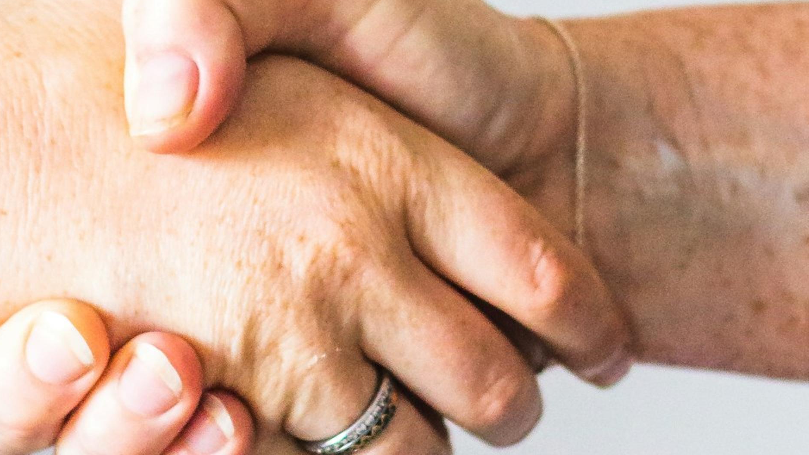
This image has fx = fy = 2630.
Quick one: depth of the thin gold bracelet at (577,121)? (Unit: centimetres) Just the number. 49.3
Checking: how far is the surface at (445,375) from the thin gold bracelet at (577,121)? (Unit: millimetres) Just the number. 66
